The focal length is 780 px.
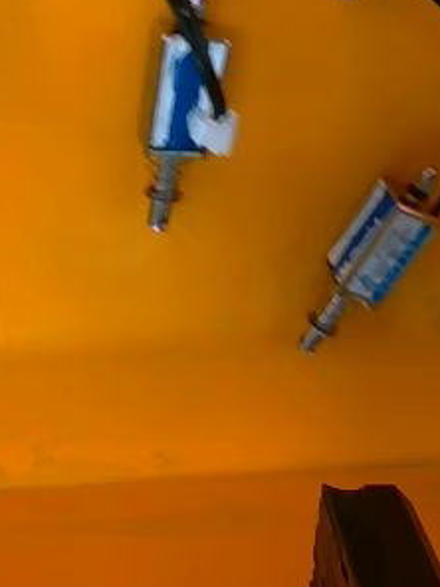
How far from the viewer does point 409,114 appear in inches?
7.67

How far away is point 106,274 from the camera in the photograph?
0.710ft

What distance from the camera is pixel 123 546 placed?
0.246m

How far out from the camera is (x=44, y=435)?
248mm

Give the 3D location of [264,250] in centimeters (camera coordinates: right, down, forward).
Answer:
(1.2, -1.2, 21.5)

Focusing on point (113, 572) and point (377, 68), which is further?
point (113, 572)

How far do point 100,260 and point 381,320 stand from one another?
0.082 m

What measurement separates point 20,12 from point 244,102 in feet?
0.193

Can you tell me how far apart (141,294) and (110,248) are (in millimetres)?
17

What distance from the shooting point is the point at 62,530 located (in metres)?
0.251

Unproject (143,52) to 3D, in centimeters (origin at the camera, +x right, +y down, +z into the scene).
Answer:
(-1.8, -5.8, 18.1)

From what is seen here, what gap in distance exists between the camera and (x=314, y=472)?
0.262 m

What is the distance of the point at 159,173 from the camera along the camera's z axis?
18.7 cm

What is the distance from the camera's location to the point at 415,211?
7.73 inches

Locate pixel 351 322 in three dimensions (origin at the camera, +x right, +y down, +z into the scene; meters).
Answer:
(0.037, 0.007, 0.231)

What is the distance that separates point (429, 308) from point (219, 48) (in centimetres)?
10.2

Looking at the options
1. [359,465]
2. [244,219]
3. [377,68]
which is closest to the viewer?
[377,68]

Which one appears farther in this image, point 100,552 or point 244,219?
point 100,552

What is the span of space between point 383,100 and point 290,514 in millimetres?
130

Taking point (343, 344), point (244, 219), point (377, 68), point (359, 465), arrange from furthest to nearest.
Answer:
point (359, 465), point (343, 344), point (244, 219), point (377, 68)

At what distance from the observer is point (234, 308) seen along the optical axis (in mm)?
226

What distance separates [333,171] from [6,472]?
141 millimetres

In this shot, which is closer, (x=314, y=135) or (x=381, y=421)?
(x=314, y=135)
